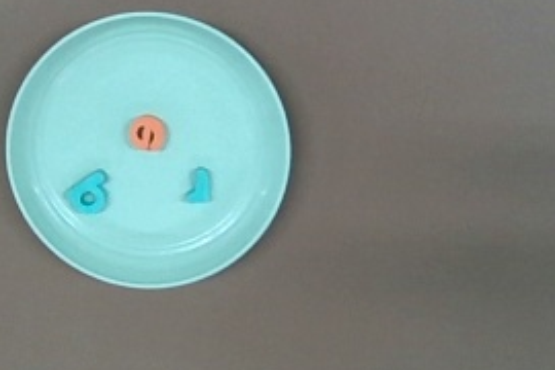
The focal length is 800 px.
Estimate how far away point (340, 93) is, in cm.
57.0
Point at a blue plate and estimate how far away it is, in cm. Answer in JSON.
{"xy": [142, 210], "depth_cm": 58.6}
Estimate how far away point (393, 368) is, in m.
0.608
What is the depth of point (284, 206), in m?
0.587
